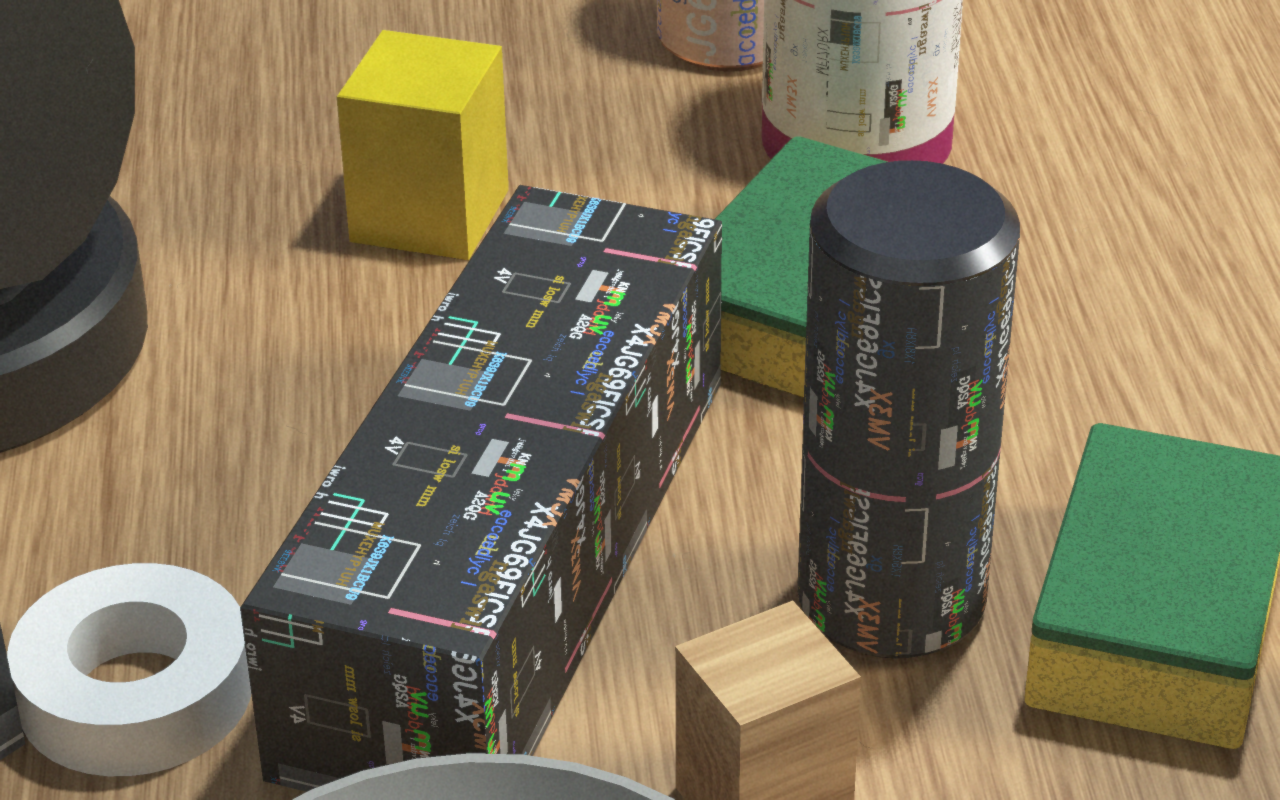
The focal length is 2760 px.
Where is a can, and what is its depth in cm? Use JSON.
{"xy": [904, 404], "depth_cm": 70.2}
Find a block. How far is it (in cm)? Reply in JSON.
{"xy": [424, 144], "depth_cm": 89.0}
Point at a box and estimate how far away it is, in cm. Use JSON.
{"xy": [489, 495], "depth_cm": 72.0}
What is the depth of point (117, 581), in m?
0.76
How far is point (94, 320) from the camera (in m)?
0.84
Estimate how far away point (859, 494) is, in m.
0.72
